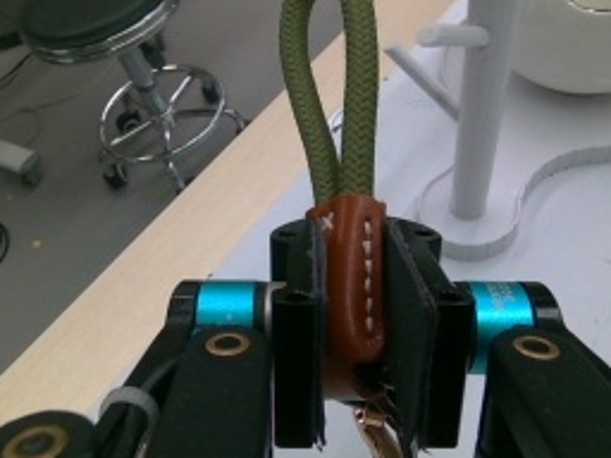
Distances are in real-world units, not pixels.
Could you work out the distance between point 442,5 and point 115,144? 93.5 centimetres
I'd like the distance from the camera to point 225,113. 123.9 centimetres
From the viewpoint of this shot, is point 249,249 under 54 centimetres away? yes
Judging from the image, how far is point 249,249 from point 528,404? 27.6 centimetres
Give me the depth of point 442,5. 45.7 centimetres
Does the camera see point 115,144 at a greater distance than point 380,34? yes
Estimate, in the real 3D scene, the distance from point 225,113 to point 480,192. 103.2 centimetres
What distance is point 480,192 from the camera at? 28.1 centimetres
